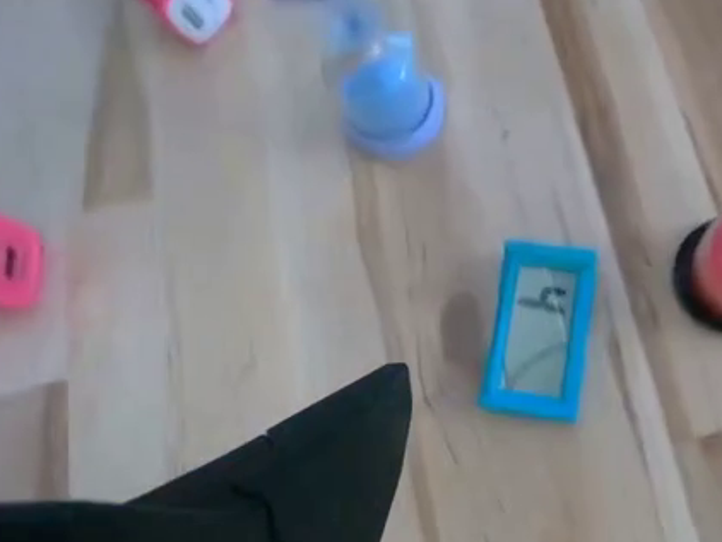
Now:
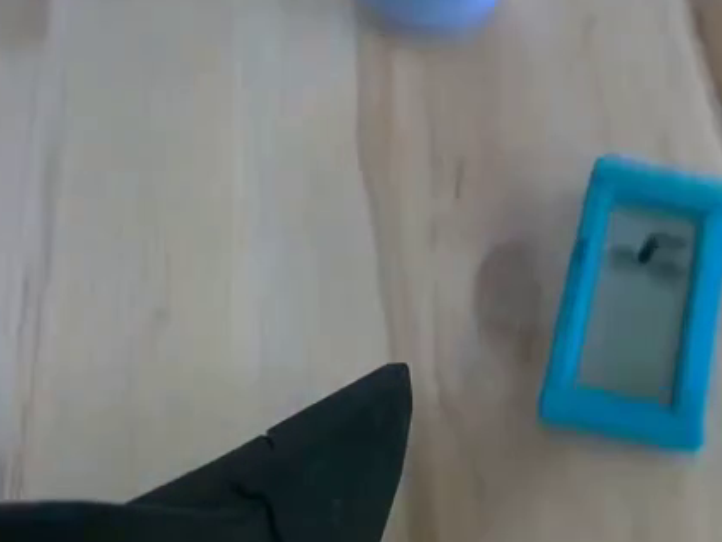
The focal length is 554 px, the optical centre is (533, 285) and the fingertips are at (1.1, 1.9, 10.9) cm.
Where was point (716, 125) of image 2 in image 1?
[595, 198]
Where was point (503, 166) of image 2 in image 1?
[453, 243]
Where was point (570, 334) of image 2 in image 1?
[497, 355]
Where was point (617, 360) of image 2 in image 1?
[527, 370]
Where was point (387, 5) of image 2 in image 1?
[367, 141]
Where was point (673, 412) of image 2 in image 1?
[562, 400]
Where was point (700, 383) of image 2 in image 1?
[577, 380]
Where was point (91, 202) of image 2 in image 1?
[197, 298]
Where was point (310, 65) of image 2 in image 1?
[320, 184]
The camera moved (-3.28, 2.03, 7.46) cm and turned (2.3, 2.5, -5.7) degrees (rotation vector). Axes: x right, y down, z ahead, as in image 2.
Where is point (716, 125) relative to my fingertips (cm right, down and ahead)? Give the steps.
Same point in image 1: (595, 198)
Lens distortion: small
Without the rotation = (595, 198) rotated by (-2.3, -2.5, 5.7) degrees = (578, 226)
Disparity in x = 578 - 716 = -138 px
Pixels from centre = 578 - 533 = 45 px
Depth = (focal length * move right - pixels from centre * move ahead) / disparity = (554 * (-3.28) - 45 * 7.46) / (-138) = (-1817.12 - 335.7) / (-138) = -2152.82 / (-138) = 15.6 cm
Right of the camera = (x - centre x) * depth / focal length = (716 - 533) * 15.6 / 554 = 5.2 cm
Down from the camera = (y - centre y) * depth / focal length = (125 - 285) * 15.6 / 554 = -4.5 cm
Offset = (right, down, depth) - fingertips = (5.2, -4.5, 15.6) - (1.1, 1.9, 10.9) = (4.1, -6.4, 4.7) cm
Between the fingers? no
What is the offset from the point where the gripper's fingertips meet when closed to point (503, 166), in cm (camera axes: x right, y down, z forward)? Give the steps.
Same point in image 1: (453, 243)
Lens distortion: small
Without the rotation = (453, 243) rotated by (-2.3, -2.5, 5.7) degrees = (432, 256)
Disparity in y = 256 - 166 = 90 px
Pixels from centre = 256 - 285 = -29 px
Depth = (focal length * move down - pixels from centre * move ahead) / disparity = (554 * 2.03 - (-29) * 7.46) / 90 = (1124.62 - (-216.34)) / 90 = 1340.96 / 90 = 14.9 cm
Right of the camera = (x - centre x) * depth / focal length = (503 - 533) * 14.9 / 554 = -0.8 cm
Down from the camera = (y - centre y) * depth / focal length = (166 - 285) * 14.9 / 554 = -3.2 cm
Offset = (right, down, depth) - fingertips = (-0.8, -3.2, 14.9) - (1.1, 1.9, 10.9) = (-1.9, -5.1, 4.0) cm
Between the fingers? no
